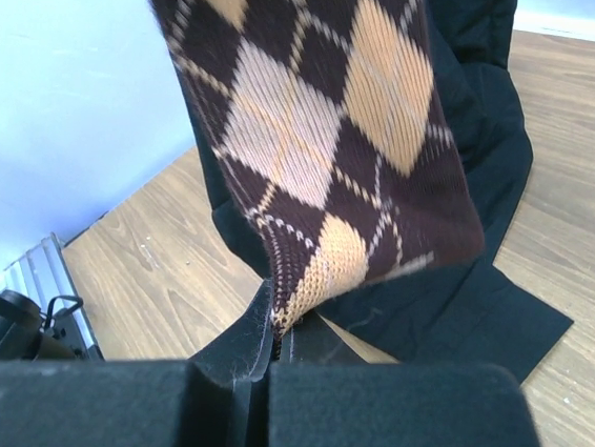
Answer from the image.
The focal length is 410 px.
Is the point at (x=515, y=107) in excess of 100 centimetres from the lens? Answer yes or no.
No.
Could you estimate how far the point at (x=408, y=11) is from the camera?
Around 11.9 centimetres.
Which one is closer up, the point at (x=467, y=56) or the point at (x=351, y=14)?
The point at (x=351, y=14).
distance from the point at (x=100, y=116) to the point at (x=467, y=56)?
Around 53.5 centimetres.
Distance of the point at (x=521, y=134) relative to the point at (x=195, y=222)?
Around 41.9 centimetres.
